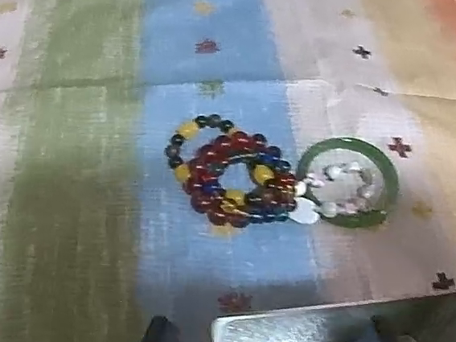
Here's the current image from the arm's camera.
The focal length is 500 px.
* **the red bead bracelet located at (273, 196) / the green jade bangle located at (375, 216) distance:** 7.3 centimetres
